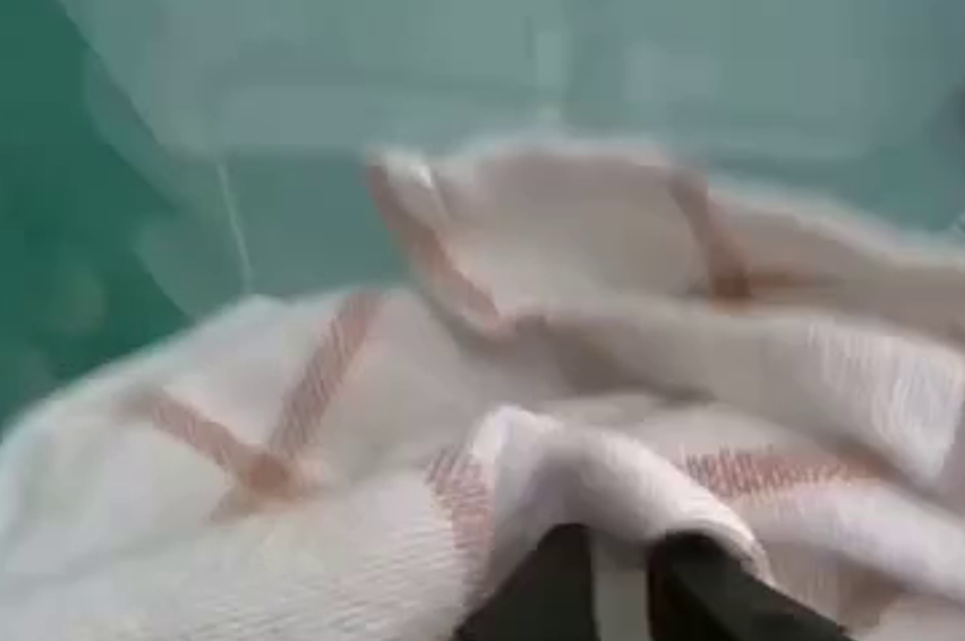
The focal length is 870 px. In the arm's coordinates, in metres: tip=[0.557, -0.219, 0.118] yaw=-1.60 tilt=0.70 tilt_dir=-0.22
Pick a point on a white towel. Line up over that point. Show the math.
White towel: at (482, 466)
Going straight down, the gripper lands at: (633, 561)
Offset right in the image ≈ -0.019 m
Offset up in the image ≈ 0.010 m
Image right, in the arm's axes = (cos(yaw), sin(yaw)) = (cos(-1.60), sin(-1.60)) = (-0.029, -1.000)
Image up, in the arm's axes = (-sin(yaw), cos(yaw)) = (1.000, -0.029)
Move = offset right · image right + offset up · image up = -0.019 · (-0.029, -1.000) + 0.010 · (1.000, -0.029) = (0.011, 0.019) m
Target = tip + move = (0.557, -0.219) + (0.011, 0.019) = (0.568, -0.200) m
Length of the move = √(0.011² + 0.019²) = 0.022 m
Lined up before the move (within 0.02 m)? 0.022 ≥ 0.02, so no
